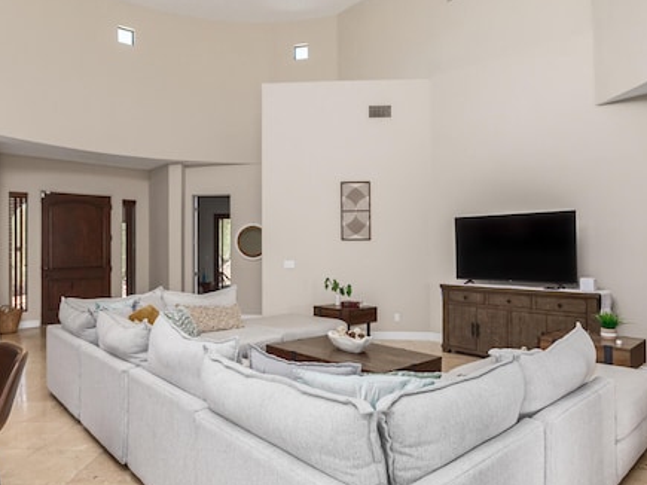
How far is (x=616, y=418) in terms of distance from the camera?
2552 millimetres

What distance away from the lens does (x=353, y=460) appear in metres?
1.42

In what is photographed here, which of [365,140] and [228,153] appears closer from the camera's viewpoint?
[365,140]

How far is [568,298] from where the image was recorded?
505 centimetres

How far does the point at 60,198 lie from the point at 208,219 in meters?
2.49

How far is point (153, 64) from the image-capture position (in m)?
7.68

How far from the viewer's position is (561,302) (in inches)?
200

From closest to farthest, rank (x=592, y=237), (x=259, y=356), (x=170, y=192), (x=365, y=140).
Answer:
(x=259, y=356)
(x=592, y=237)
(x=365, y=140)
(x=170, y=192)

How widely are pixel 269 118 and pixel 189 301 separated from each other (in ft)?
10.4

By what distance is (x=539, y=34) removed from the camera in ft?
18.6

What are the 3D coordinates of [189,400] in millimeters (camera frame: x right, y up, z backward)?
(-602, -708, -2165)

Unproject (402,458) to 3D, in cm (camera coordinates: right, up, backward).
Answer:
(23, -63, -145)

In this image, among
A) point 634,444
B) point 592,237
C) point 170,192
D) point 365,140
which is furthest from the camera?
point 170,192

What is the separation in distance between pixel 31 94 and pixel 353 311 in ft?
16.6

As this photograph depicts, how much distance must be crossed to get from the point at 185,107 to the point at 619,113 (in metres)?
6.08

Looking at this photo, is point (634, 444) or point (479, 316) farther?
point (479, 316)

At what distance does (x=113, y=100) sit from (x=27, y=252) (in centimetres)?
279

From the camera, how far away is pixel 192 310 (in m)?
4.66

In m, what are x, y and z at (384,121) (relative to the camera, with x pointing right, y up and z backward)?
(0.82, 1.66, -6.74)

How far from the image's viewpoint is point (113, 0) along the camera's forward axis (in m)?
7.23

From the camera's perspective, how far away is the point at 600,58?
514 centimetres

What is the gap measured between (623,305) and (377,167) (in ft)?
10.7
